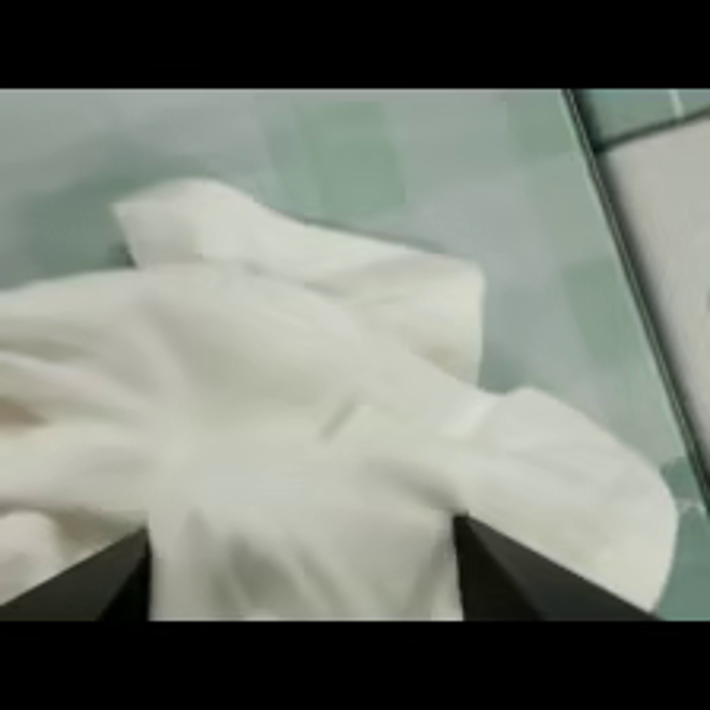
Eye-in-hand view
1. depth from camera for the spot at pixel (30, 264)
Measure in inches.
9.3 in
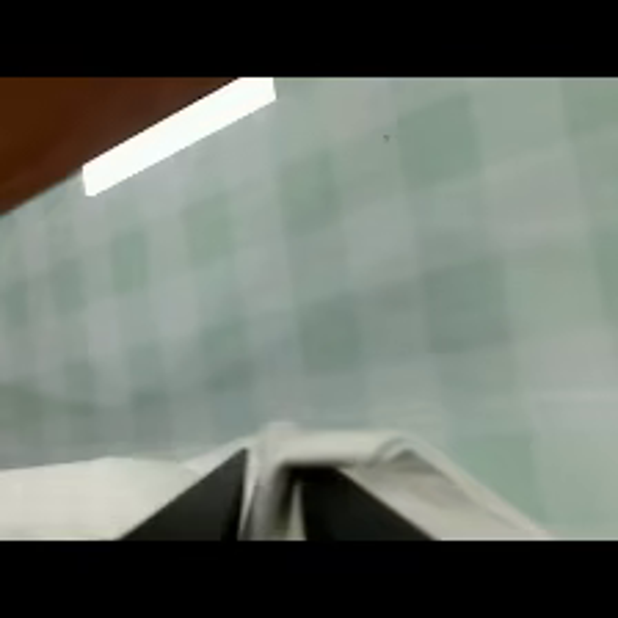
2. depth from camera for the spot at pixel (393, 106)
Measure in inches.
12.8 in
